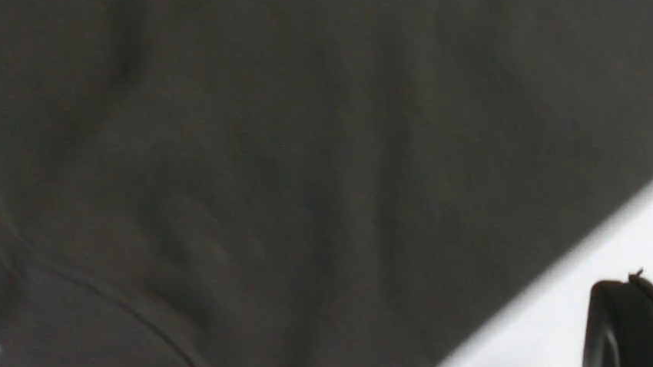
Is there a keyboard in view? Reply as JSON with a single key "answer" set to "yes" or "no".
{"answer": "no"}

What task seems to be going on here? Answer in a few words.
Probably handling dark fabric

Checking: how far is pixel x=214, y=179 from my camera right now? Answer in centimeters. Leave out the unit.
22.9

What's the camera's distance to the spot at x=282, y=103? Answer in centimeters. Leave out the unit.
23.0

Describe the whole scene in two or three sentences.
A dark, wrinkled piece of material that looks like fabric fills most of the blurry view, with a seam-like line at the lower left. A bright white surface shows at the lower right, where part of a black object, likely the gripper, pokes in from the edge.

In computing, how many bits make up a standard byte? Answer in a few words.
Eight bits

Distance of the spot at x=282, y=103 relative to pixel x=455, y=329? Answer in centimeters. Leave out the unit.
9.6

